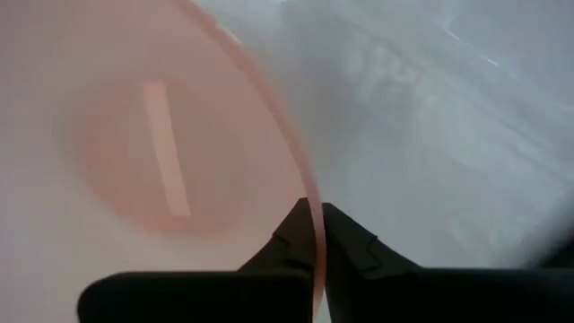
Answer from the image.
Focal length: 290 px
Q: How far is the surface at (x=443, y=163) from where the picture was taken?
A: approximately 15.4 cm
Q: Give the depth of the surface at (x=180, y=250) relative to the camera.
A: approximately 15.5 cm
Q: Identify whichever of the surface at (x=309, y=264) and the surface at (x=15, y=42) lies farther from the camera.
A: the surface at (x=15, y=42)
Q: Based on this photo, what's the distance between the surface at (x=443, y=163) and the surface at (x=133, y=126)?
A: approximately 16.0 cm
Q: Give the depth of the surface at (x=527, y=194) relative to the camera.
A: approximately 15.9 cm
